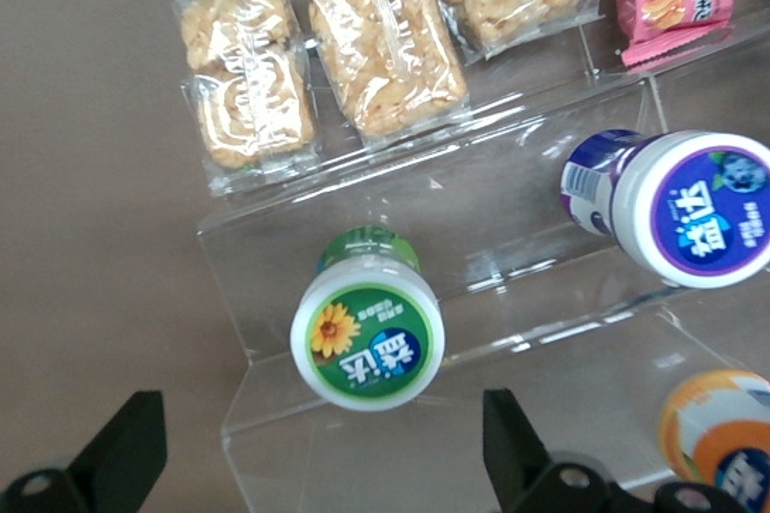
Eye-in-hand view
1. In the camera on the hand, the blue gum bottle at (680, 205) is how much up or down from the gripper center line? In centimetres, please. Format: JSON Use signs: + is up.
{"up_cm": 5.1}
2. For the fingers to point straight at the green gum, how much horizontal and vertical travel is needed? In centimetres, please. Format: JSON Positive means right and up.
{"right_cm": 1.1, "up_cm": 0.8}
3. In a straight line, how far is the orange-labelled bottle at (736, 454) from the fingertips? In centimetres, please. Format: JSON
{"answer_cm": 13.7}
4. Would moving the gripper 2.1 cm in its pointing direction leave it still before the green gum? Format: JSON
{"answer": true}
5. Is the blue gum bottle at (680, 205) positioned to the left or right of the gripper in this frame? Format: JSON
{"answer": "right"}
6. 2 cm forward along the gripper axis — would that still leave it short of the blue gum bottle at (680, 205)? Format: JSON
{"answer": true}
